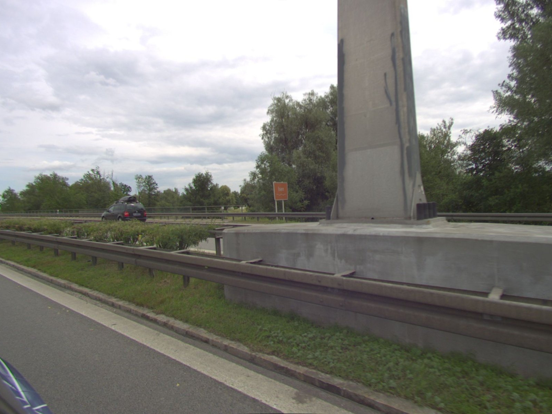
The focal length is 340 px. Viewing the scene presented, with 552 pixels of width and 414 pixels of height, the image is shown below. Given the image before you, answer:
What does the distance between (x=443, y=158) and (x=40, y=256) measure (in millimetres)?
37139

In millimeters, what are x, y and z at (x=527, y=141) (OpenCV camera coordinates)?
(23454, -5964, 31534)

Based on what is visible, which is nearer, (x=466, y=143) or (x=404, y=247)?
(x=404, y=247)

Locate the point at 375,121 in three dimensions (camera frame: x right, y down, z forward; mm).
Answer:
(1128, -946, 3874)

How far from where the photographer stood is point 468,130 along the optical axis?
40437 millimetres

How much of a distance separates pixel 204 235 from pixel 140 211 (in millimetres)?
17696

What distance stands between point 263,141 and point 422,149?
24.4 metres

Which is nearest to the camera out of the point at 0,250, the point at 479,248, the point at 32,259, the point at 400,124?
the point at 479,248

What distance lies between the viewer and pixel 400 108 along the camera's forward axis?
359 centimetres

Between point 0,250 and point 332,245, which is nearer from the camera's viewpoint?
point 332,245

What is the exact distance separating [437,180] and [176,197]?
37443 mm

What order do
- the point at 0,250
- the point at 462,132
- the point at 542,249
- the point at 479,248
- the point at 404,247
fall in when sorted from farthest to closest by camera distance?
the point at 462,132
the point at 0,250
the point at 404,247
the point at 479,248
the point at 542,249

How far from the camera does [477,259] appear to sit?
2.77 m

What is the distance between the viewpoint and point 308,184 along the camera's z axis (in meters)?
44.5

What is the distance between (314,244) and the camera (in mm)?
3849

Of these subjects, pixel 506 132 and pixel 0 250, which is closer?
pixel 0 250

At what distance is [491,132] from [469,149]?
2.41 metres

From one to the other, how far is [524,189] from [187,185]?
1761 inches

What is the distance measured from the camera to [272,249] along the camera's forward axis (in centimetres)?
930

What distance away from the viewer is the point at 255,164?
31032 mm

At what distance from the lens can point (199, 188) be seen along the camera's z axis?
5324 centimetres

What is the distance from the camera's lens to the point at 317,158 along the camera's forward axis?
50.9 meters

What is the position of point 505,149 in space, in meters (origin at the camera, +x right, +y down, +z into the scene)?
(21.83, -5.30, 32.23)
